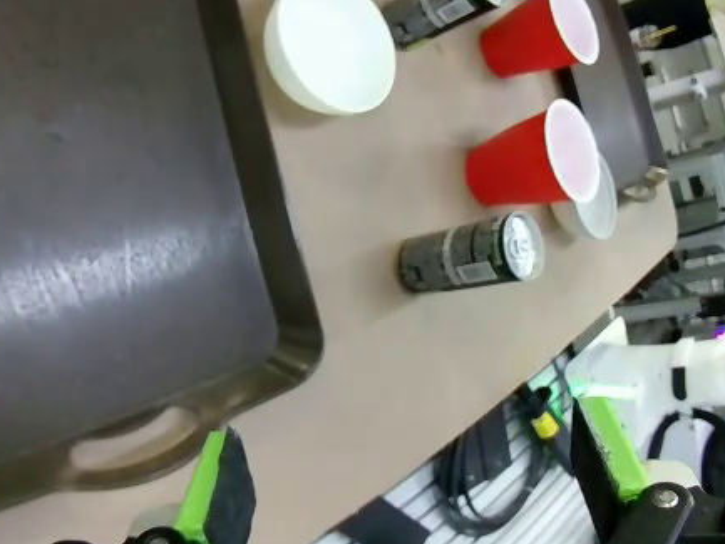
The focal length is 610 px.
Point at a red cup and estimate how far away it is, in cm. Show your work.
Location: (550, 34)
Edges: (517, 7), (562, 68)
Size in pixels = sqrt((562 - 517)^2 + (68 - 7)^2) = 76 px
Physical size ≈ 8.1 cm
Depth = focal length * physical size / size in pixels = 610 * 8.1 / 76 = 65.0 cm
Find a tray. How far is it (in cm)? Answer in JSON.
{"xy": [72, 260], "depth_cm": 31.8}
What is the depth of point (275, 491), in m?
0.38
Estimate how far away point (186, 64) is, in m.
0.40
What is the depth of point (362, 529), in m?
0.58
